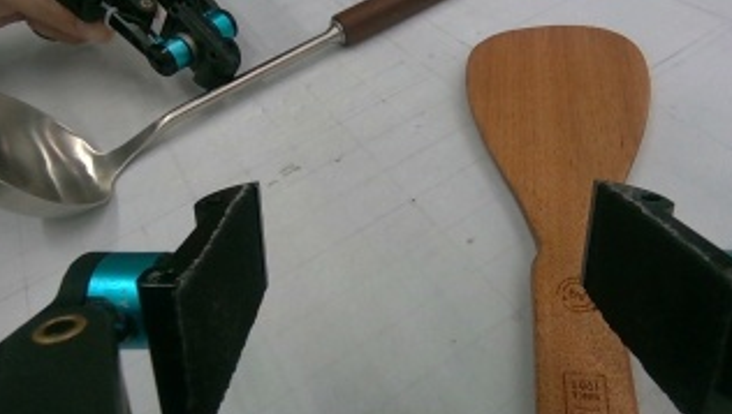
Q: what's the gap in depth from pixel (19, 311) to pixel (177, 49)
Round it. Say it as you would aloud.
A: Four centimetres
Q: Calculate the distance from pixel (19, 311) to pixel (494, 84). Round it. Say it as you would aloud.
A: Twenty-one centimetres
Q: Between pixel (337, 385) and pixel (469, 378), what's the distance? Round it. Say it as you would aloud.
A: Four centimetres
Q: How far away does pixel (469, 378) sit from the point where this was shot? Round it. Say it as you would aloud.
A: Fifteen centimetres
